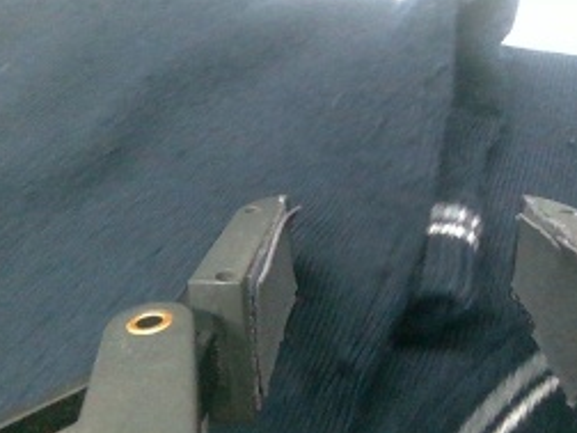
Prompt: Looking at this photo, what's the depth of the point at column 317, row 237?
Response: It's roughly 10.9 centimetres from the lens.

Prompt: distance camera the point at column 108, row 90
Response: About 16.6 centimetres from the camera.

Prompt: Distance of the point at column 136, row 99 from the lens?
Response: Its depth is about 16.1 centimetres.

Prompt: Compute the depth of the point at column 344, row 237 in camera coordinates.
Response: The depth is 10.5 centimetres.

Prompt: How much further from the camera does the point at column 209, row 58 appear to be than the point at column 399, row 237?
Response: 6.8 centimetres farther.

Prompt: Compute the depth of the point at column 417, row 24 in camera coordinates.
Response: It's 13.3 centimetres away.

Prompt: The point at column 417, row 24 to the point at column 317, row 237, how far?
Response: The distance is about 6.8 centimetres.

